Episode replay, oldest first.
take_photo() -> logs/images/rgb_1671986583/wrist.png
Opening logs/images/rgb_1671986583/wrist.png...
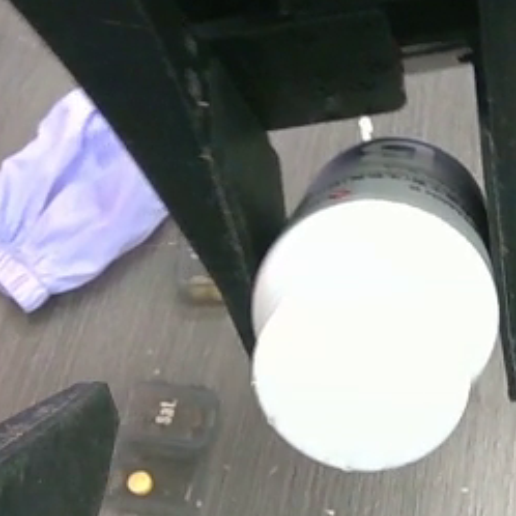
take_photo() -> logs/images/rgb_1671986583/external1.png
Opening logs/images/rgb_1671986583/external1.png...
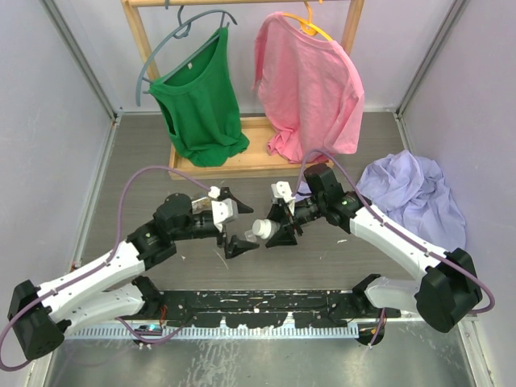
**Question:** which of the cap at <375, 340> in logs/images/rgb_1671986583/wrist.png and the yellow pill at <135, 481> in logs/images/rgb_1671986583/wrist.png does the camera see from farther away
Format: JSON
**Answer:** {"result": "yellow pill"}

